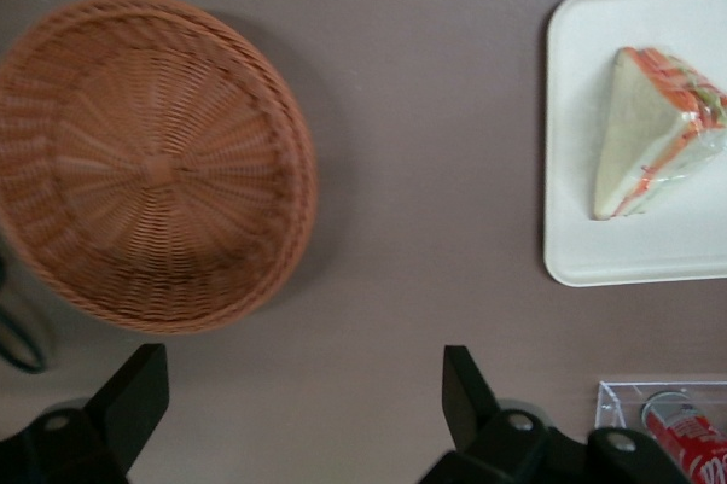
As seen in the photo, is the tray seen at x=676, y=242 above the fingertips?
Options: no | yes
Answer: yes
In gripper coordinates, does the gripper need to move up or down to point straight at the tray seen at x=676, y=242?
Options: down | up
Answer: down
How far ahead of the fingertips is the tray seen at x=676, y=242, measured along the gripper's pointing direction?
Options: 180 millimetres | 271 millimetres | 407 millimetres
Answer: 271 millimetres
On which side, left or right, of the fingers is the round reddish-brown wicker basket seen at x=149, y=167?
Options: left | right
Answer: left
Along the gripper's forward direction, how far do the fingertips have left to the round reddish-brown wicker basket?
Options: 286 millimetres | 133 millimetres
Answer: 286 millimetres
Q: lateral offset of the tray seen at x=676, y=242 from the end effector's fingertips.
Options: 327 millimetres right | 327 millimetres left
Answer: 327 millimetres right
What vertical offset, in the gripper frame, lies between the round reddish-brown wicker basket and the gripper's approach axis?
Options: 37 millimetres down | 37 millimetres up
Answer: 37 millimetres up
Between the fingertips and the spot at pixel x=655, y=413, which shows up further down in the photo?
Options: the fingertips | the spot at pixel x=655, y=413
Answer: the spot at pixel x=655, y=413
